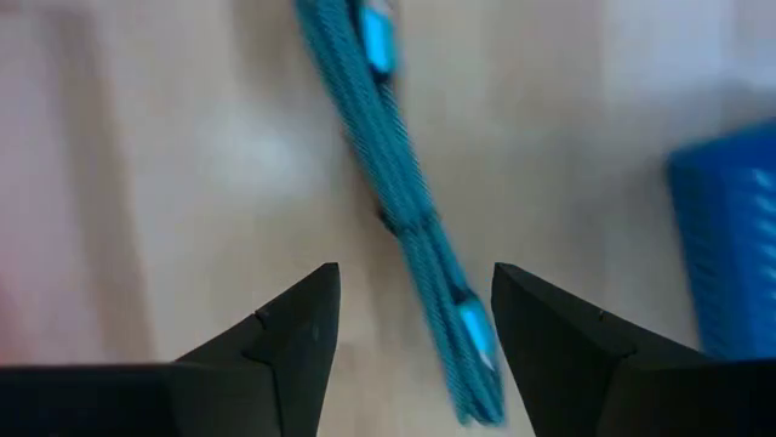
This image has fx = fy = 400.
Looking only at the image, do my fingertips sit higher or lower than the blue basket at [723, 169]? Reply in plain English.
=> The fingertips are lower in the image.
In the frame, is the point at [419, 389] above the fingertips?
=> No.
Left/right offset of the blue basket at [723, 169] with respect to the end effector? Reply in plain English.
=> 0.089 meters to the right or so.
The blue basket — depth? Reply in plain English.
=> The camera is 0.116 meters from the blue basket.
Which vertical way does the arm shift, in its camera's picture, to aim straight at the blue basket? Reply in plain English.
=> Up.
